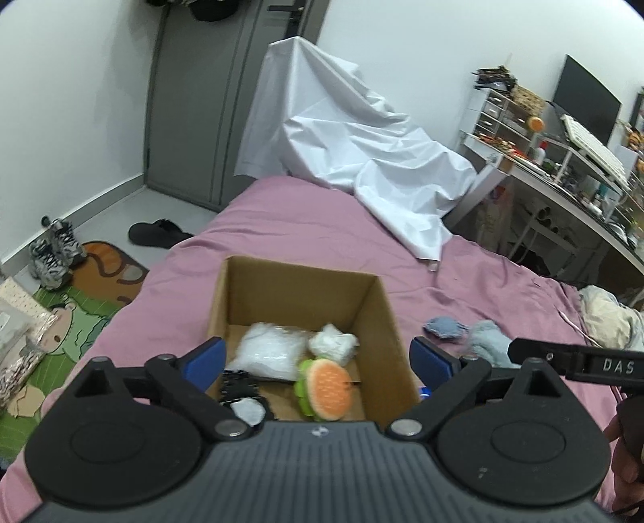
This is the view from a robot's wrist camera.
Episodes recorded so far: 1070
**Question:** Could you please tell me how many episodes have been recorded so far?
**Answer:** 1070 episodes

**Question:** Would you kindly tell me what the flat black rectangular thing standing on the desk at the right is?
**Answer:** It appears to be a computer monitor.

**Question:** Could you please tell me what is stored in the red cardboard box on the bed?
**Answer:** The cardboard box is actually brown, and it holds a few small items, including an orange and green one and some white ones.

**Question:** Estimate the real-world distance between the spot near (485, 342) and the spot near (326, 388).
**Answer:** 0.186 m

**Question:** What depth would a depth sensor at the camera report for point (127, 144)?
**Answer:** 1.156 m

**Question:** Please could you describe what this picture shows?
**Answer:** It shows a bedroom seen from behind a black gripper, with an open box on a bed, a draped silvery-white sheet, a cluttered desk, a door, and shoes near a colourful mat.

